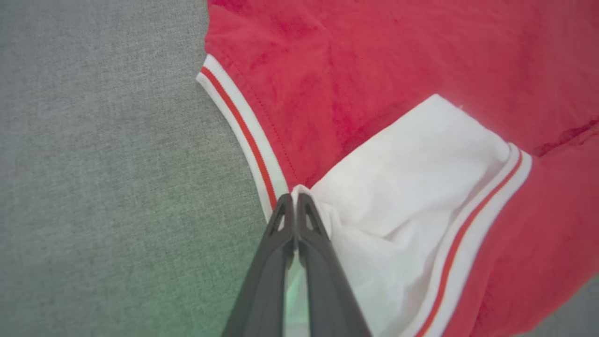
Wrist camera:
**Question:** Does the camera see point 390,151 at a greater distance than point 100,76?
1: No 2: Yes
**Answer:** 1

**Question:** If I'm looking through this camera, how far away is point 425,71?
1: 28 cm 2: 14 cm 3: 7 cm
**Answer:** 2

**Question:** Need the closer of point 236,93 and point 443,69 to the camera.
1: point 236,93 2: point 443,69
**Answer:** 1

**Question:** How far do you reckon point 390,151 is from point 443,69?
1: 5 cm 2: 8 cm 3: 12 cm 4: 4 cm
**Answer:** 2

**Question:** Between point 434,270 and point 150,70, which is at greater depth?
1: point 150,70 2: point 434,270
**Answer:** 1

